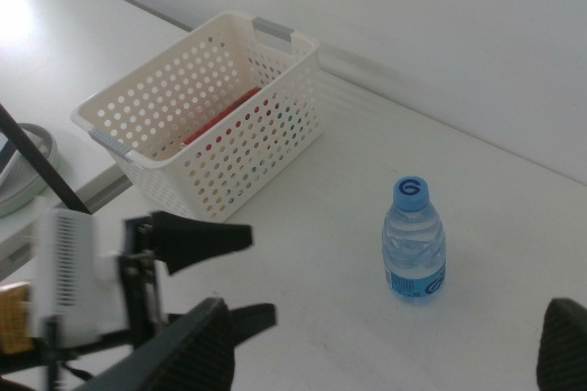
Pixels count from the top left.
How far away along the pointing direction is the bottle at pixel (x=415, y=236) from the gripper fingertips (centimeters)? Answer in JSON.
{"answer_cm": 32.9}
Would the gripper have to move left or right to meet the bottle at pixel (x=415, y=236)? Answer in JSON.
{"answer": "right"}
